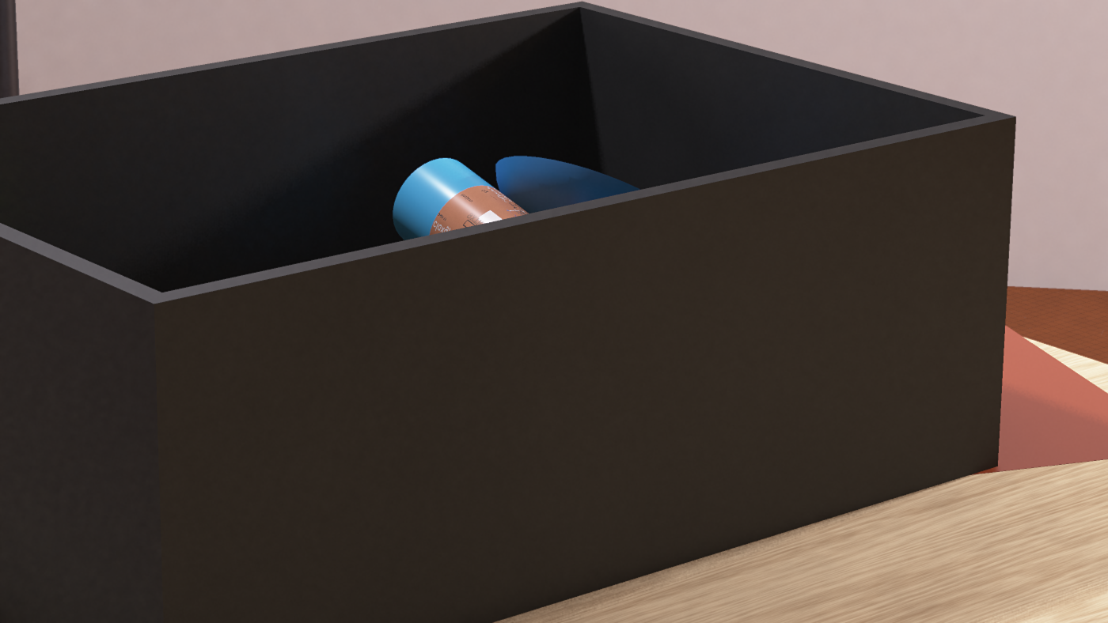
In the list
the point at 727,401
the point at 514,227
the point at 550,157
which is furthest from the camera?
the point at 550,157

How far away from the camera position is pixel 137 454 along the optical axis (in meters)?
1.61

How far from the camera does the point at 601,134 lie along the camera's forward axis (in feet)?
7.28

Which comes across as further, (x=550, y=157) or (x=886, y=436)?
(x=550, y=157)

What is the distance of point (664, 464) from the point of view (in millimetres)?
1818

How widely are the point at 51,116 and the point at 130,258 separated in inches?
4.40

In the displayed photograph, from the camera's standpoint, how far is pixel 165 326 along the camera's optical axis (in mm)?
1579

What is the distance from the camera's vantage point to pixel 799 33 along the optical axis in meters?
5.33

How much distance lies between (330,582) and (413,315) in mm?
144

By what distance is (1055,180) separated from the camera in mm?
5350

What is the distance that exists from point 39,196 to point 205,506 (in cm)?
41.4

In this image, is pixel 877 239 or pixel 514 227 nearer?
pixel 514 227

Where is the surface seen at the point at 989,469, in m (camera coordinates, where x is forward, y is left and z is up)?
(1.997, -0.265, -0.096)

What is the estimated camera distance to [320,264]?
5.369 ft

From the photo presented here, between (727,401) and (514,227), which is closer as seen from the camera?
(514,227)

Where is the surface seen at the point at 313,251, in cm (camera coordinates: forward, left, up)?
(211.8, 15.5, 3.9)

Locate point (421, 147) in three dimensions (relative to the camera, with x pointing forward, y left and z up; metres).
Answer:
(2.154, 0.087, 0.108)

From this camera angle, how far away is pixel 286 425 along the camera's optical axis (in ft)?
5.38

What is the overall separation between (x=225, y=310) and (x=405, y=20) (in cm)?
384.8

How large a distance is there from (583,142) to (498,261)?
0.54m

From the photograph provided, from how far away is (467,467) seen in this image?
1726 millimetres

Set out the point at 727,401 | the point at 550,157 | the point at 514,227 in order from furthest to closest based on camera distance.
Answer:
the point at 550,157 > the point at 727,401 > the point at 514,227

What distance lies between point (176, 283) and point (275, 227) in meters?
0.08
